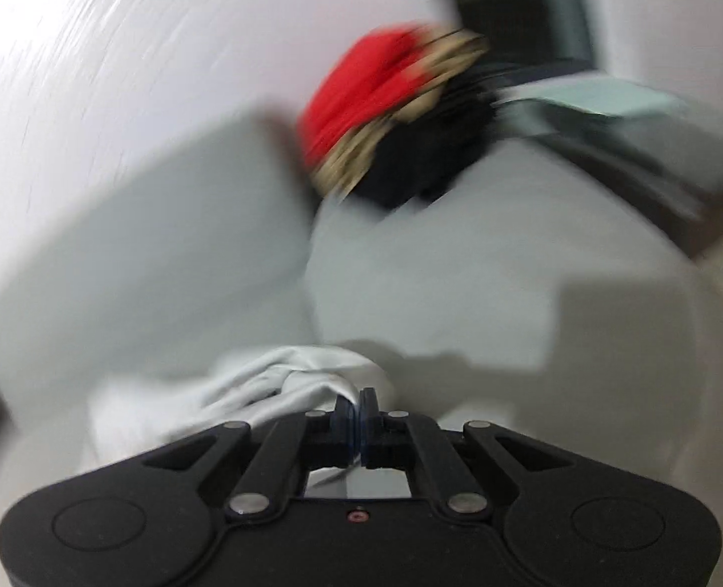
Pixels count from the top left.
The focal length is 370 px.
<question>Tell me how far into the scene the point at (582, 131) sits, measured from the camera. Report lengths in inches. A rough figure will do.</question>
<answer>19 in</answer>
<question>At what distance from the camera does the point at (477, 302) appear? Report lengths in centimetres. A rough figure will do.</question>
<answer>24 cm</answer>
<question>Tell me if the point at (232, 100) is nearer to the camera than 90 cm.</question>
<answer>yes</answer>
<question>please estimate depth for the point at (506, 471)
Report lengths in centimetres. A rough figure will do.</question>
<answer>6 cm</answer>
